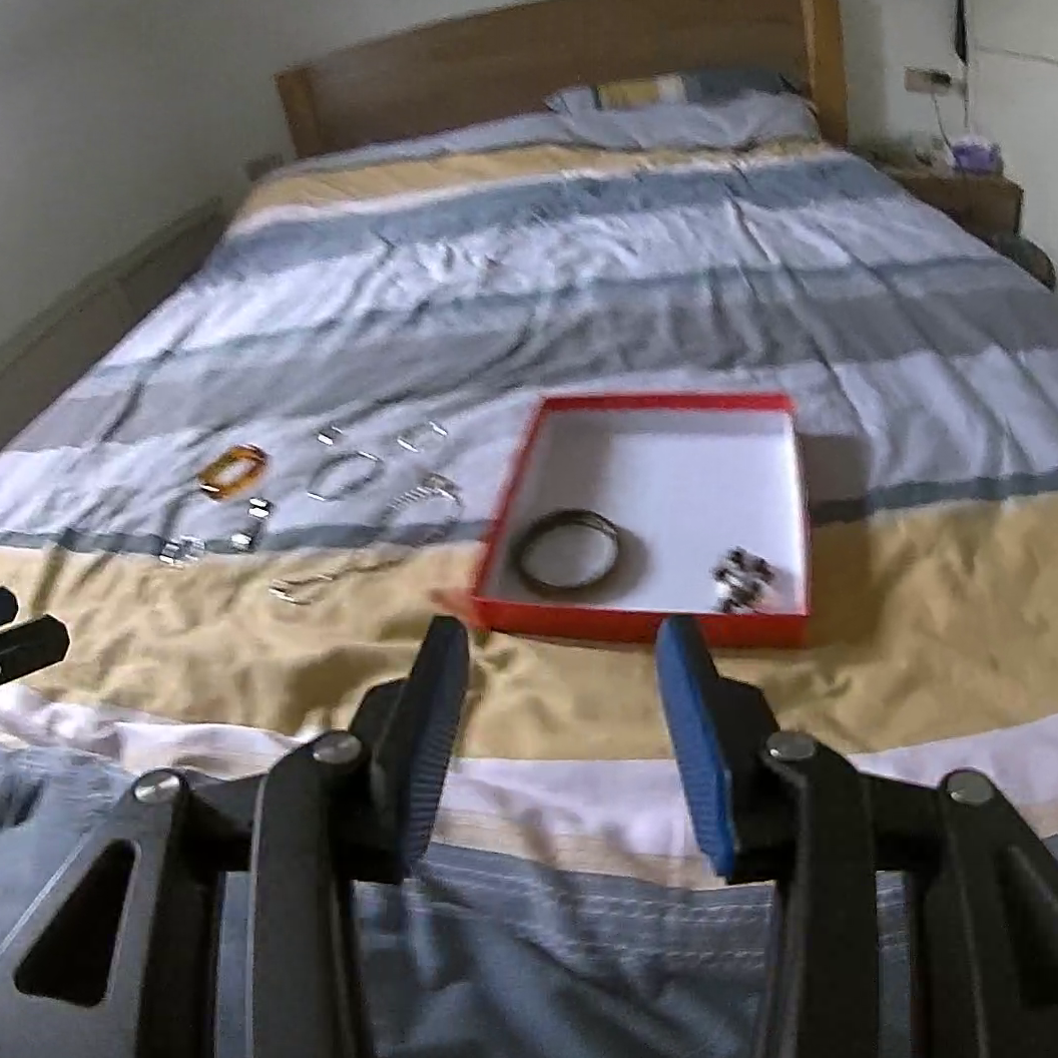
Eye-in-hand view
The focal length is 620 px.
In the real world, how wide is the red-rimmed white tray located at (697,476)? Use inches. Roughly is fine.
~9in.
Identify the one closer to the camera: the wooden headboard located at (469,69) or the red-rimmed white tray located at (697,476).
The red-rimmed white tray.
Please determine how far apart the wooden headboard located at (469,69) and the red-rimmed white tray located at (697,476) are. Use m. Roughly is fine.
~1.78m.
